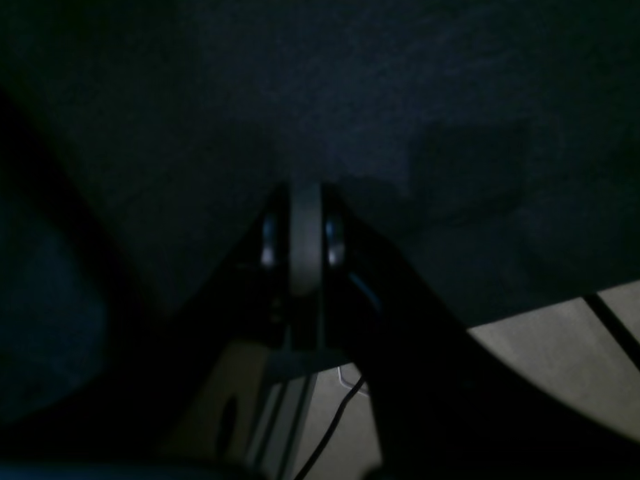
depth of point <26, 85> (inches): 6.3
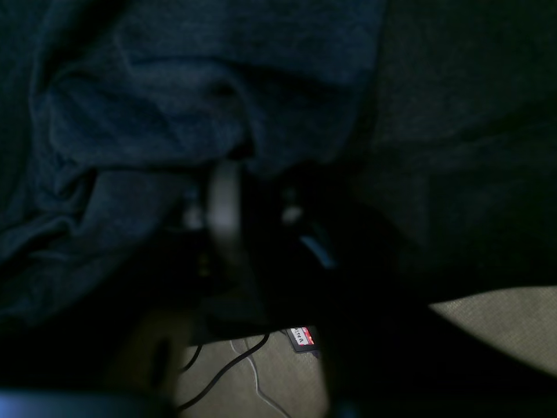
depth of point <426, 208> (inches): 4.3
